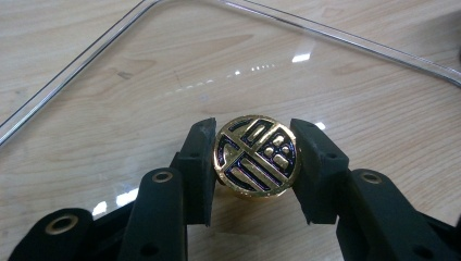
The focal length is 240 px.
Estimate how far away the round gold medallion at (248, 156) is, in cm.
8.4
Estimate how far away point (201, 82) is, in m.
0.15
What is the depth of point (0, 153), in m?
0.12
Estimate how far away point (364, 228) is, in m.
0.06
